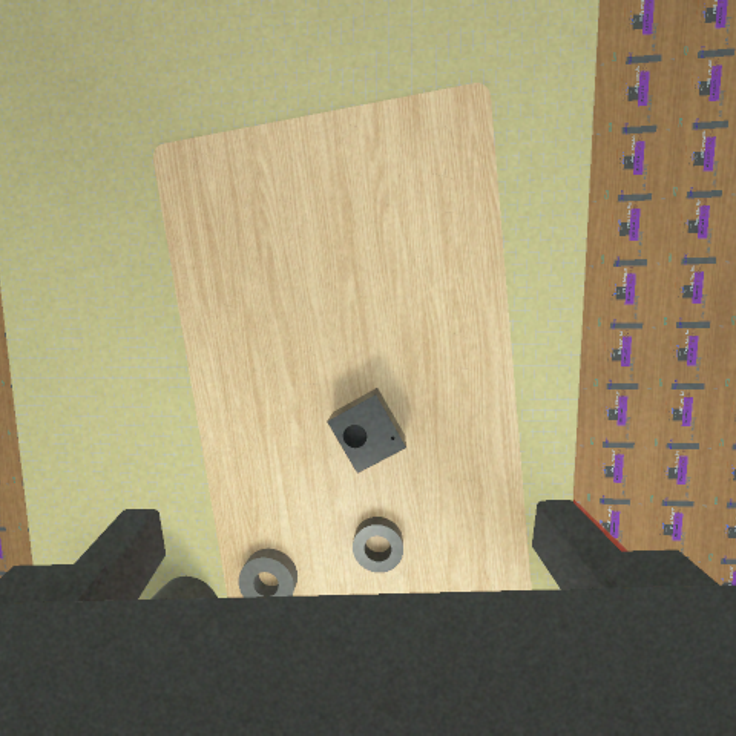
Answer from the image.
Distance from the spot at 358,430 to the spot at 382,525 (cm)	12 centimetres
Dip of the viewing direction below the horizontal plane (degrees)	83 degrees
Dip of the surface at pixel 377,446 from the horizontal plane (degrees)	0 degrees
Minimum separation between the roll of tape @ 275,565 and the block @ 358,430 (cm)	16 centimetres
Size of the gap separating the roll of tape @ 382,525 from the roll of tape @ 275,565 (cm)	8 centimetres
